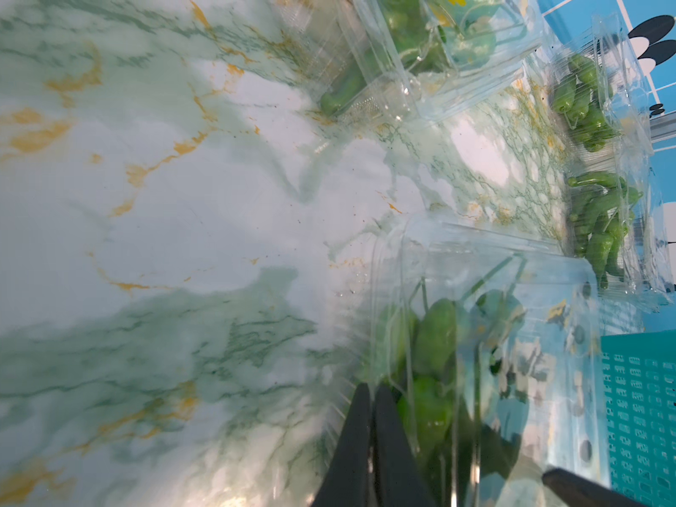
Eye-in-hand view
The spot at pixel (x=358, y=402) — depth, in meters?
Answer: 0.085 m.
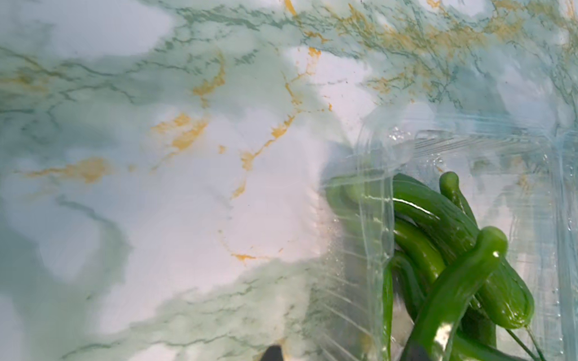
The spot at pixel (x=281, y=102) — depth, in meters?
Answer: 0.167 m.
